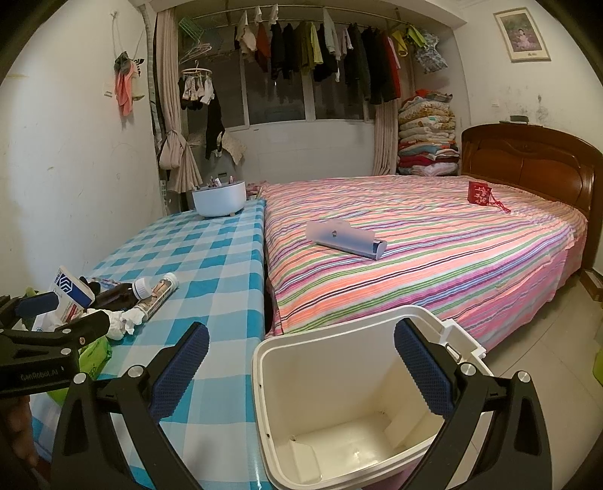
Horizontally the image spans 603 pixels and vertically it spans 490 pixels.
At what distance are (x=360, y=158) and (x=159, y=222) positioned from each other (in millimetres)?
2588

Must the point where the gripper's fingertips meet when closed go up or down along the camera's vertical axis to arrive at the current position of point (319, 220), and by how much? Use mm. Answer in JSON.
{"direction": "up", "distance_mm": 138}

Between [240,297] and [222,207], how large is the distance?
57.3 cm

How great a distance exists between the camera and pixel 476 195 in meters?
0.767

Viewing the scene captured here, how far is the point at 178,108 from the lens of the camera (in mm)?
1412

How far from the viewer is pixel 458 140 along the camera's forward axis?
1.980 m

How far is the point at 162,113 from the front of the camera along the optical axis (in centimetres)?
132.5

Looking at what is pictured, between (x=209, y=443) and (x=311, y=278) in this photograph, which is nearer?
(x=209, y=443)

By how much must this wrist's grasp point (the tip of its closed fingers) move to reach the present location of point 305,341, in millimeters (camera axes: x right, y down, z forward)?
(3, 59, 118)

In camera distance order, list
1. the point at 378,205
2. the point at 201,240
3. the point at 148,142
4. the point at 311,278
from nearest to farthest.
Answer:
1. the point at 311,278
2. the point at 201,240
3. the point at 378,205
4. the point at 148,142

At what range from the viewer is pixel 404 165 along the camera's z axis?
247.9cm

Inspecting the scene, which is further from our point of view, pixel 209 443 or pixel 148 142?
pixel 148 142

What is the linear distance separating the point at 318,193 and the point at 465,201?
0.689 m

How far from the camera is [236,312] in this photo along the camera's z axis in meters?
0.305

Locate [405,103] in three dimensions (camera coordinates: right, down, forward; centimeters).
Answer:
(129.3, -190.7, 220.7)

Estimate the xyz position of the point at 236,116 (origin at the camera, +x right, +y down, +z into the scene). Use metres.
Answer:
(-0.774, -1.670, 2.317)

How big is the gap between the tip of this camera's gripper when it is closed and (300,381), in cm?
17.3

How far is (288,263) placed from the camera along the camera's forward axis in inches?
17.72

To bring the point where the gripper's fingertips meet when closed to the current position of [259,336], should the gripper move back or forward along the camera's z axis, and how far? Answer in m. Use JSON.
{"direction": "forward", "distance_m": 0.137}

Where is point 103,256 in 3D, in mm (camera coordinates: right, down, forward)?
(-919, 0, 779)

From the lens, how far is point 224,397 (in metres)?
0.180

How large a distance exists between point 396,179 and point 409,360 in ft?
5.119

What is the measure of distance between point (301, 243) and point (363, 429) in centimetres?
41.2

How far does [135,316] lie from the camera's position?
261 mm

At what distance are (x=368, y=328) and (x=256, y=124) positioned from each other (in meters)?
2.804

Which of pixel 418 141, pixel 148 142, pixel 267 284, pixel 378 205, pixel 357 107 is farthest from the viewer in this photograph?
pixel 357 107

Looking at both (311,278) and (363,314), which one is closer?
(363,314)
